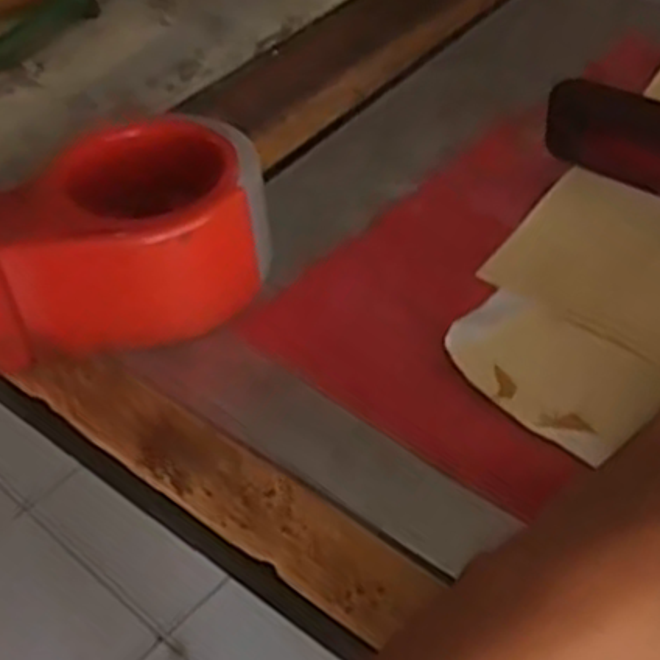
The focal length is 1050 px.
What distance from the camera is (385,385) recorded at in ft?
1.372

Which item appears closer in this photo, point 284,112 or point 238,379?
point 238,379

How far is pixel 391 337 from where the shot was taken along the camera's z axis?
17.14 inches

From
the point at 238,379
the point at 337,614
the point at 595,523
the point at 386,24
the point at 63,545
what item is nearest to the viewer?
the point at 595,523

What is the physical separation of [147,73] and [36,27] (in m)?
0.077

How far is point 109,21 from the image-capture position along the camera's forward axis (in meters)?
0.643

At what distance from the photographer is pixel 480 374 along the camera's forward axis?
0.414 metres

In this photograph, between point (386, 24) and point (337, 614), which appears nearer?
point (337, 614)

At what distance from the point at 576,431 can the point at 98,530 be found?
1.141 meters

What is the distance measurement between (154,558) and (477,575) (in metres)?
1.140

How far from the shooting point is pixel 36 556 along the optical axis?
4.712 ft

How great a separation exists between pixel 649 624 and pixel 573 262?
19.4cm

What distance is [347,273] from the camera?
0.467 m

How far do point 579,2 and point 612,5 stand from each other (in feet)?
0.064

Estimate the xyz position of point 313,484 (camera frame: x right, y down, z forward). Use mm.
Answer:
(-6, 56, 387)

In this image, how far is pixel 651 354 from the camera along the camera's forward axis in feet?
1.374

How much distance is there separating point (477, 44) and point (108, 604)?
1.035 m

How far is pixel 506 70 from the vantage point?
1.882 ft

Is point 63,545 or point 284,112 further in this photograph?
point 63,545

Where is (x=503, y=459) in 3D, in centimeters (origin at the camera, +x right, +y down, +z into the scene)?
(6.5, 4.9, 39.6)

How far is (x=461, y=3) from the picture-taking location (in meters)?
0.634

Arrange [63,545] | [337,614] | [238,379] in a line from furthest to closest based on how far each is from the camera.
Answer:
1. [63,545]
2. [238,379]
3. [337,614]

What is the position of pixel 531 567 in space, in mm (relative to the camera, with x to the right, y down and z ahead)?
(62, 73, 324)
